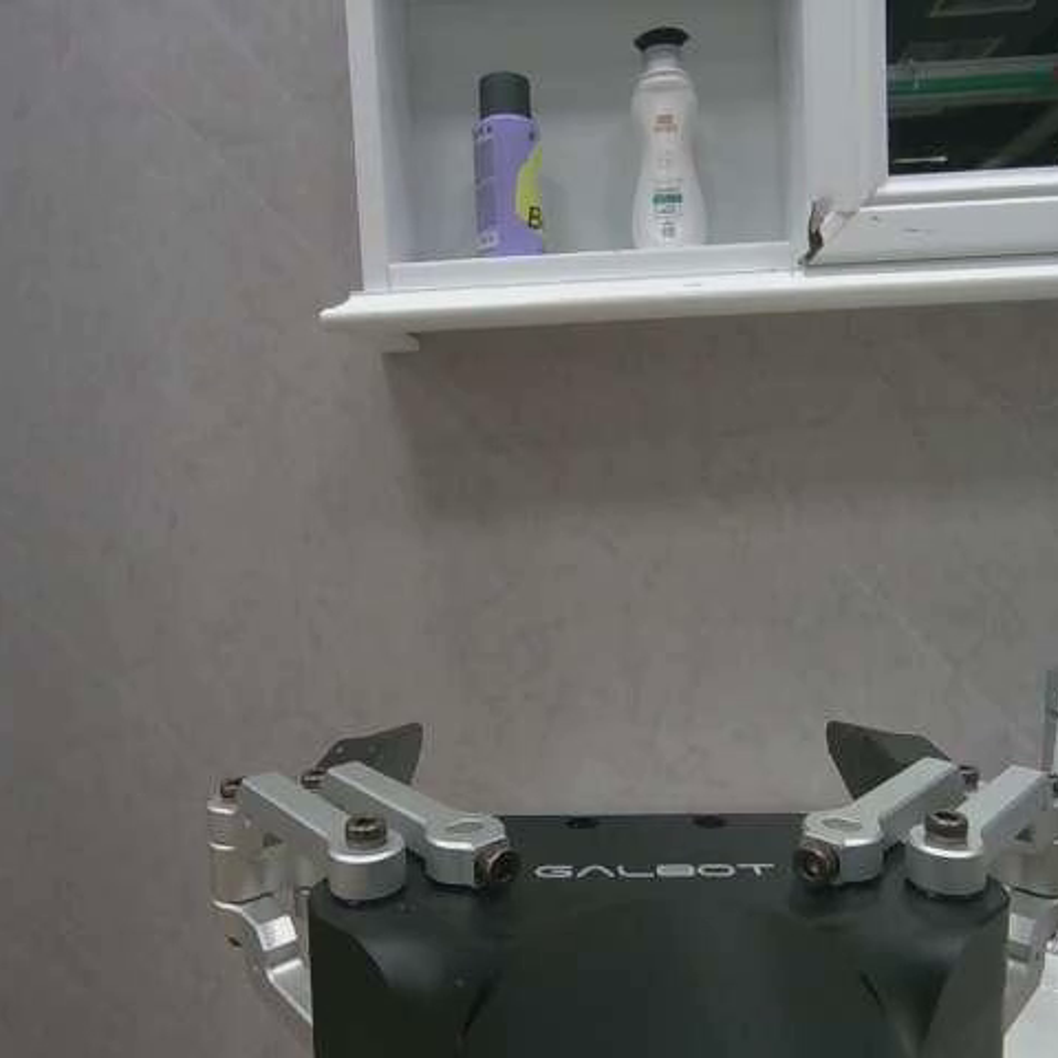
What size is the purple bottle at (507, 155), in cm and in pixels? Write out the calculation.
Physical size ≈ 11.8 cm
Opposite edges: (505, 73), (511, 253)
Size in pixels = √((511 - 505)² + (253 - 73)²) = 180 px
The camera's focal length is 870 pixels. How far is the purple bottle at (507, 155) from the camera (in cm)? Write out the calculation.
Distance from the camera = focal length × physical size / size in pixels = 870 × 11.8 / 180 = 57.0 cm
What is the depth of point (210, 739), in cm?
69.9
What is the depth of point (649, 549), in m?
0.651
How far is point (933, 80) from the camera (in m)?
0.596
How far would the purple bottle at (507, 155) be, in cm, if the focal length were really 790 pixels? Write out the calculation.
Distance from the camera = focal length × physical size / size in pixels = 790 × 11.8 / 180 = 51.8 cm
